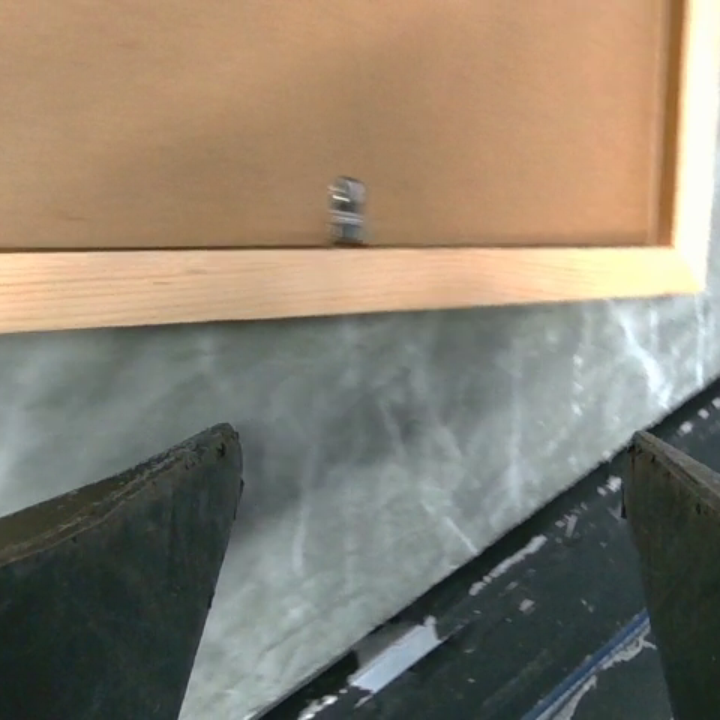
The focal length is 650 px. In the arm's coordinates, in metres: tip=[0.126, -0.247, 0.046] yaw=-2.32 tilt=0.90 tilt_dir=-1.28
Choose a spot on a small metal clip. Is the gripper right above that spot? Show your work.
Small metal clip: at (345, 191)
Spot straight below the gripper: (366, 411)
Offset right in the picture ~ -0.010 m
Offset up in the picture ~ 0.058 m
Picture right, in the arm's axes = (cos(yaw), sin(yaw)) = (cos(-2.32), sin(-2.32)) = (-0.681, -0.732)
Picture up, in the arm's axes = (-sin(yaw), cos(yaw)) = (0.732, -0.681)
Move = offset right * picture right + offset up * picture up = -0.010 * (-0.681, -0.732) + 0.058 * (0.732, -0.681) = (0.049, -0.032) m
New position = tip + move = (0.126, -0.247) + (0.049, -0.032) = (0.175, -0.279) m
Length of the move = sqrt(0.049**2 + (-0.032)**2) = 0.059 m
Lined up (within 0.02 m)? 0.059 >= 0.02, so no
